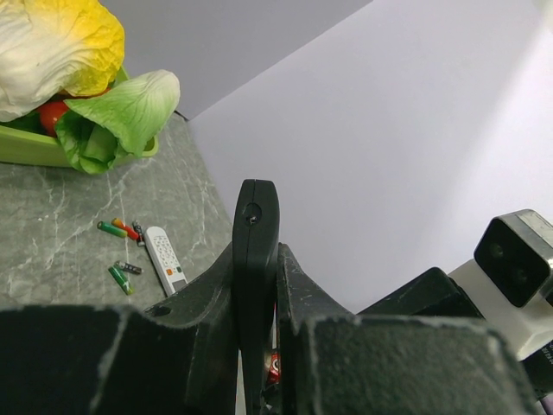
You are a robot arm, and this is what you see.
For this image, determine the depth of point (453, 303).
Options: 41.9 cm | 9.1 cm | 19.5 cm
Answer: 19.5 cm
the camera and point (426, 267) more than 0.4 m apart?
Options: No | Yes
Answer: Yes
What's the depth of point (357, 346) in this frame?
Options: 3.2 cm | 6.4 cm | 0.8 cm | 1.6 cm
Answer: 3.2 cm
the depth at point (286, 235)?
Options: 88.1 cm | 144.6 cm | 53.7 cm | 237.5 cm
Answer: 88.1 cm
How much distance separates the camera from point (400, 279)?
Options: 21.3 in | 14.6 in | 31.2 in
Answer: 31.2 in
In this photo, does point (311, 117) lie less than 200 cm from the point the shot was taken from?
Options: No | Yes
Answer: Yes
